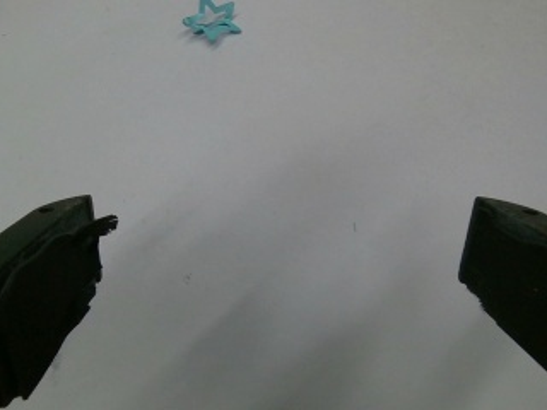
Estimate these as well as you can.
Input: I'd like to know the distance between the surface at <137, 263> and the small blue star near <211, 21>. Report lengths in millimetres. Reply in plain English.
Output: It's about 135 mm.
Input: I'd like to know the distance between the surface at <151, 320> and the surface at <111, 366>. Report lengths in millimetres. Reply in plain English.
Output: It's about 20 mm.
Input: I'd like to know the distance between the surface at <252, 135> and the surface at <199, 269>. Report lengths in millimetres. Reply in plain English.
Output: It's about 64 mm.
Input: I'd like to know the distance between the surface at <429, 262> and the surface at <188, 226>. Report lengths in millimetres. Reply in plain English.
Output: It's about 92 mm.
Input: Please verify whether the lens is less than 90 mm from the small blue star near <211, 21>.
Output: No.
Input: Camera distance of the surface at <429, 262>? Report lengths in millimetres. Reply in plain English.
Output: Roughly 137 mm from the viewpoint.
